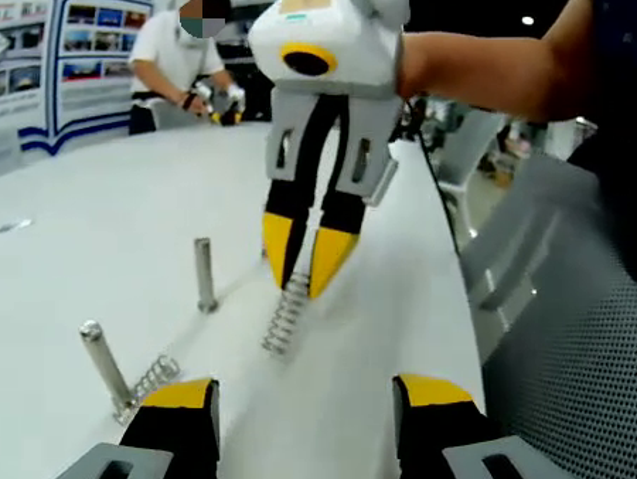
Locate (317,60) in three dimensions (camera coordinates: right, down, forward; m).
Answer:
(0.001, -0.082, 0.120)

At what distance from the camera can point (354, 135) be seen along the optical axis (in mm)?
164

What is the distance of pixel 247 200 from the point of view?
1.421 feet

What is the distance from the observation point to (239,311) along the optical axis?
0.715ft

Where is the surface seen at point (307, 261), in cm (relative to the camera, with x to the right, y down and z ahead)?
(-1.0, 2.2, 29.7)

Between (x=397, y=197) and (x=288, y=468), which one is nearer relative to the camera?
(x=288, y=468)

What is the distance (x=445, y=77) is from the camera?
20.2cm

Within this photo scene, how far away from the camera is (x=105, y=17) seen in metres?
1.378

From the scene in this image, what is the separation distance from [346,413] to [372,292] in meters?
0.126

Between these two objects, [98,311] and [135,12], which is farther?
[135,12]

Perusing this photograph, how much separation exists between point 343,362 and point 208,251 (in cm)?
11.6

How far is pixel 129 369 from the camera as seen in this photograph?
0.149 m

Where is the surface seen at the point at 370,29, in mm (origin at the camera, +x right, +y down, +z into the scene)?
(25, -96, 112)

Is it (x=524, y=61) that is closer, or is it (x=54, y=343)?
(x=54, y=343)

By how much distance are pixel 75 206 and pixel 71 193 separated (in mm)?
86

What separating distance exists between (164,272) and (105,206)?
230 mm

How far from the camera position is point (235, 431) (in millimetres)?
130

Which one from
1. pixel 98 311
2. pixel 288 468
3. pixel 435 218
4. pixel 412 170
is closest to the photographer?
pixel 288 468

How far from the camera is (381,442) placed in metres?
0.132

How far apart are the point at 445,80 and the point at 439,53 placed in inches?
0.97

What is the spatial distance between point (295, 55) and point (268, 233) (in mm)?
105

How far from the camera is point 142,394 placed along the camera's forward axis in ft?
0.438

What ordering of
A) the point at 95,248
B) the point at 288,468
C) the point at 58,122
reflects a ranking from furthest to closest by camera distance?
the point at 58,122, the point at 95,248, the point at 288,468
